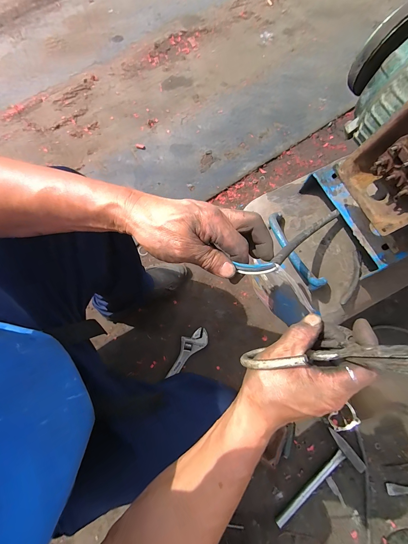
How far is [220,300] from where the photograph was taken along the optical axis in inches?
28.65

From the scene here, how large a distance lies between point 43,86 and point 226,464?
1029 mm

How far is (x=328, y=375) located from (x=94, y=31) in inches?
42.61

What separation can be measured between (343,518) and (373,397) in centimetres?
29.5

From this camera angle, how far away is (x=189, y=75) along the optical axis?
0.806 metres

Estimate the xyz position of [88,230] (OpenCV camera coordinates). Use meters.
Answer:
(-0.122, -0.044, 0.262)

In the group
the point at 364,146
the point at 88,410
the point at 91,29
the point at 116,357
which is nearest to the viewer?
the point at 364,146

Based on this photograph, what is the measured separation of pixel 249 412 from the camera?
22.5cm

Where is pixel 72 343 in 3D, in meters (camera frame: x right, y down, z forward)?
(-0.203, 0.110, 0.383)

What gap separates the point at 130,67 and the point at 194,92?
20.9 cm

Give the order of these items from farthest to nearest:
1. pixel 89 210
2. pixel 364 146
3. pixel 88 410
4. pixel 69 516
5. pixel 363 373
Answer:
pixel 69 516 > pixel 88 410 > pixel 364 146 > pixel 89 210 > pixel 363 373

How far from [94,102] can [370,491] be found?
4.275 ft

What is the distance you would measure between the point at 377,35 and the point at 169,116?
2.111 feet

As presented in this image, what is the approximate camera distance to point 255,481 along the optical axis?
0.643 metres

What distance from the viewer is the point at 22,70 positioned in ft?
2.406

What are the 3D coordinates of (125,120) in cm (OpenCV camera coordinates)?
(-24.6, -47.6, 77.9)

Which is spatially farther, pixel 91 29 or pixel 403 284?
pixel 91 29

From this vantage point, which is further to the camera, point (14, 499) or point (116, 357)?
point (116, 357)

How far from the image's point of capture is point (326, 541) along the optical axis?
1.937 feet

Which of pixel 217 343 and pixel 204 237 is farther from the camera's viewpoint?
pixel 217 343

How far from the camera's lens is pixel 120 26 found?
0.770 m

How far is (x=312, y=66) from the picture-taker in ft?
2.734

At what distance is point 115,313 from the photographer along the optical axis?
64.8 centimetres
